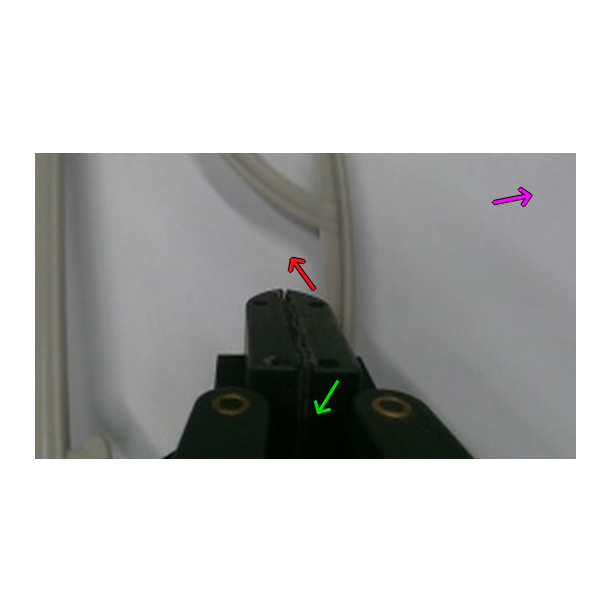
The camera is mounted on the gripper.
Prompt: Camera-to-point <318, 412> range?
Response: 3.0 inches.

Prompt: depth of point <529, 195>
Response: 6.8 inches.

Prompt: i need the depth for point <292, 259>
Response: 6.2 inches.

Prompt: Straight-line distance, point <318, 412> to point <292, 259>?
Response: 3.4 inches.

